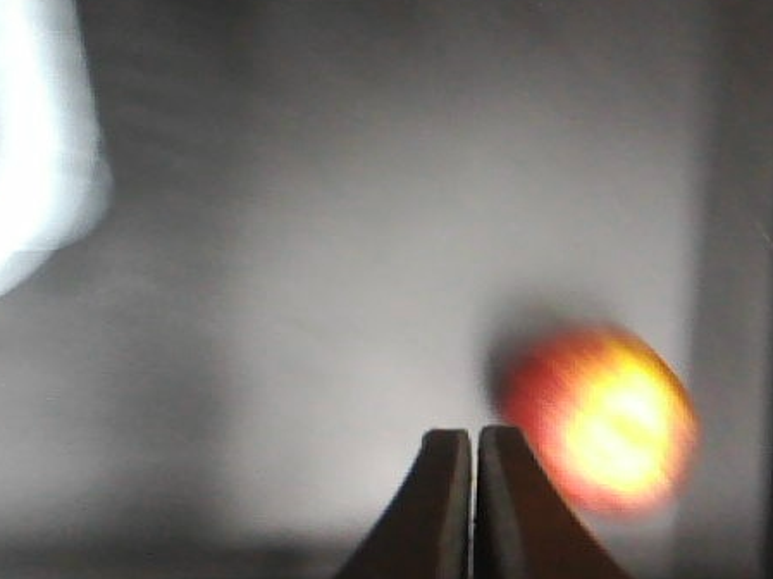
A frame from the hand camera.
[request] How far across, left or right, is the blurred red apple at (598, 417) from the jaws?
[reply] Close to 1.9 in right.
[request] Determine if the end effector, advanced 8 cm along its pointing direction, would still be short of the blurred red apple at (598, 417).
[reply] yep
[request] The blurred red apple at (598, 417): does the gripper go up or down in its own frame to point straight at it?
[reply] It's down.
